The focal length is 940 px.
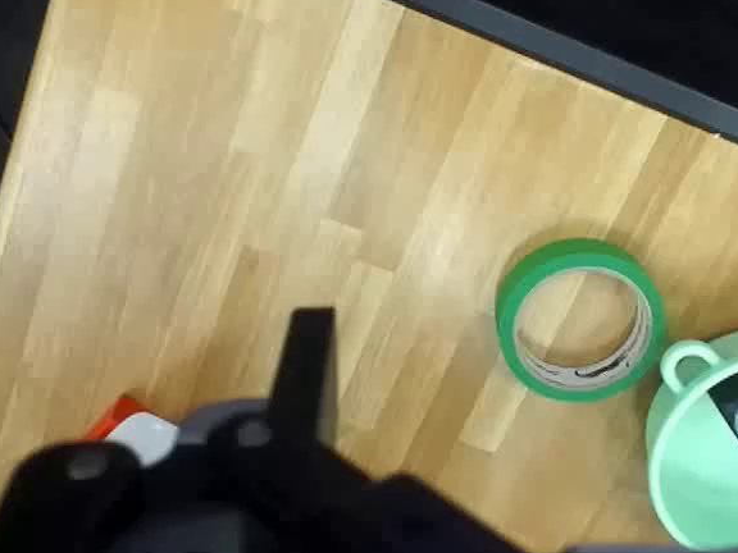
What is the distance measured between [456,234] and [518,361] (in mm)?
85

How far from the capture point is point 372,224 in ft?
1.867

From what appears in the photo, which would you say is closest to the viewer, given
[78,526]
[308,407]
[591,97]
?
[78,526]

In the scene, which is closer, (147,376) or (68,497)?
(68,497)

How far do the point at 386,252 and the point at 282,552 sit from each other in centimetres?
47.1

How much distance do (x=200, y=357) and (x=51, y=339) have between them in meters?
0.097

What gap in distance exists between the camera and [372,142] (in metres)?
0.549

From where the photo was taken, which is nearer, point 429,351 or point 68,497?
point 68,497

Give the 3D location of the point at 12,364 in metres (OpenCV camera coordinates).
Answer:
(-0.232, 0.057, 0.633)

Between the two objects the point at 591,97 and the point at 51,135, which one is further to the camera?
the point at 51,135

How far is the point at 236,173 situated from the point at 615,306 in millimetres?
246

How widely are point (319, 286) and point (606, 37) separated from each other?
2.756ft

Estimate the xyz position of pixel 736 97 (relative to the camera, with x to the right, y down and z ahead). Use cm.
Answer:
(51.9, -25.3, 129.1)

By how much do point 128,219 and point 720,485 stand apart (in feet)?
1.379

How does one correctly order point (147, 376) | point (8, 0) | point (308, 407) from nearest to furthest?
point (308, 407), point (147, 376), point (8, 0)

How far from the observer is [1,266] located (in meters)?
0.604

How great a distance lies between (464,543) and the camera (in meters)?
0.089

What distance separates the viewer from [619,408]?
605 mm

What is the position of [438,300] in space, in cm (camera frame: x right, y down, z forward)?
(4.4, 1.4, 58.4)

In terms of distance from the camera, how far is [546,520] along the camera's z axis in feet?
2.105

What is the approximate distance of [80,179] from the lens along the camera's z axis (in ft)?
1.888

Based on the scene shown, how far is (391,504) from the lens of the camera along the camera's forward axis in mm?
94

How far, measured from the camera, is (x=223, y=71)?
1.773 feet
